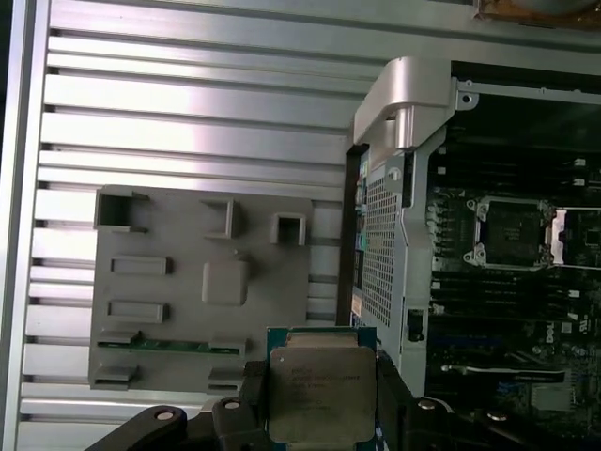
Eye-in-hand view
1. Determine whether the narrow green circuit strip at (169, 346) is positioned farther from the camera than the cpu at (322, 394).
yes
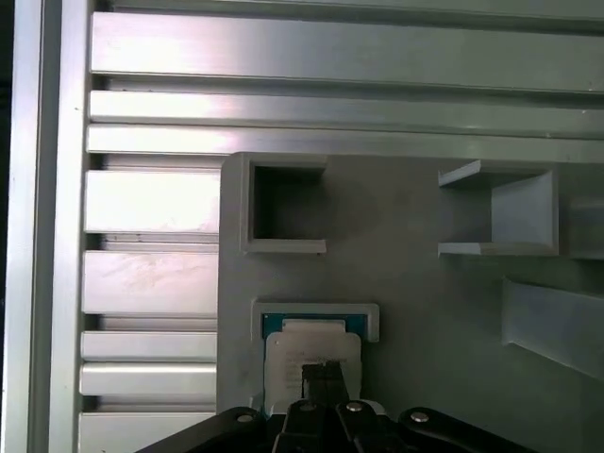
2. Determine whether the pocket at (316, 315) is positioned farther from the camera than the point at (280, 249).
yes
